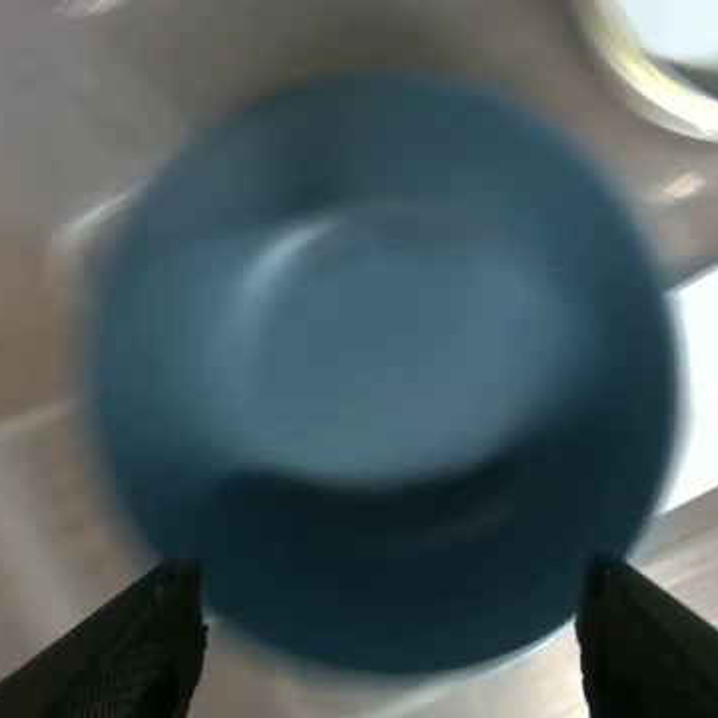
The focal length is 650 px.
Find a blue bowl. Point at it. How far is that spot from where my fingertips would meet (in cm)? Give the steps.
Where the fingertips would meet: pixel (369, 590), depth ≈ 9.5 cm
Blue bowl: pixel (381, 391), depth ≈ 22.8 cm
Forward = object depth - fingertip depth = 22.8 - 9.5 = 13.3 cm
Right of the fingertips ≈ 0.3 cm
Down from the fingertips ≈ -2.3 cm
Total distance = √(forward² + right² + down²) = √(13.3² + 0.3² + (-2.3)²) = 13.5 cm
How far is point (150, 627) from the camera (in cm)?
7.6
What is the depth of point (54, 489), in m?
0.286
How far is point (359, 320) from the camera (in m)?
0.227
